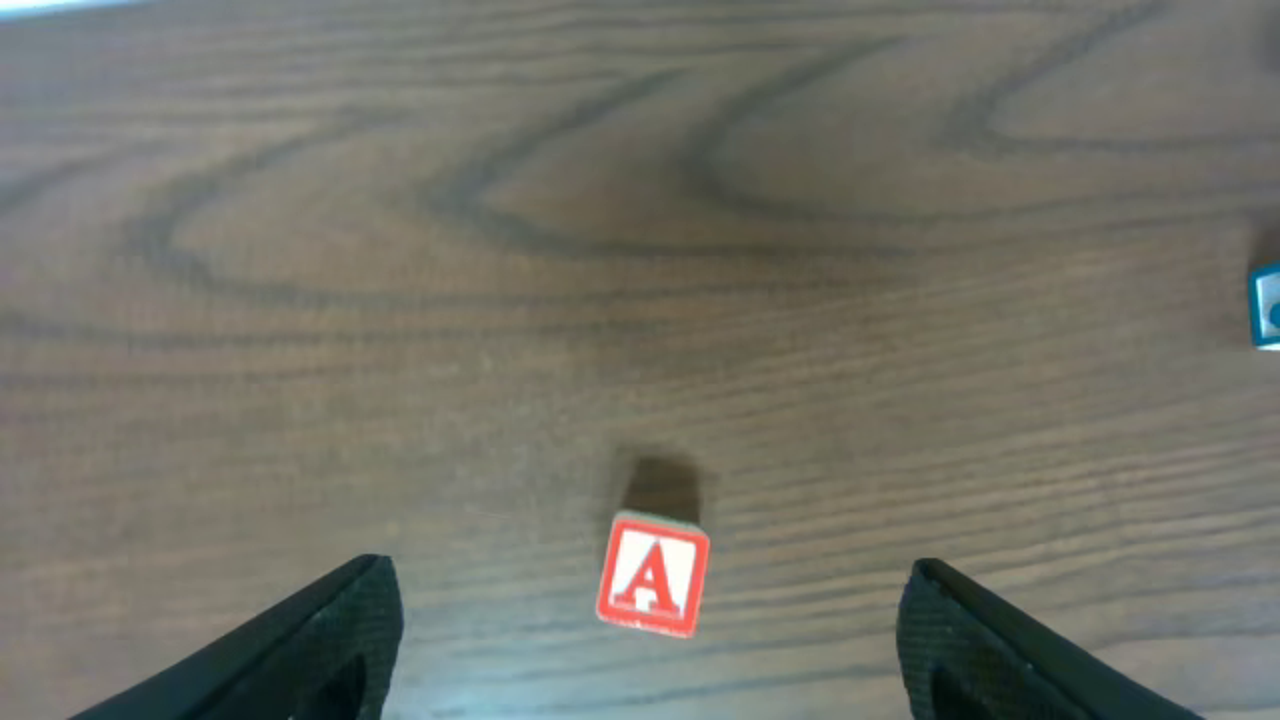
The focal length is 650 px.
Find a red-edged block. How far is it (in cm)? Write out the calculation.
Pixel: (661, 549)
Endpoints: (643, 629), (665, 518)
Apparent size = √((665 − 643)² + (629 − 518)²) = 113 px
Physical size ≈ 3.4 cm
Depth = focal length × physical size / apparent size = 650 × 3.4 / 113 = 19.6 cm
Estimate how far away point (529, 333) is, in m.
0.236
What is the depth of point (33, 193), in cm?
23.9
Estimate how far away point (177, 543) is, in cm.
22.3
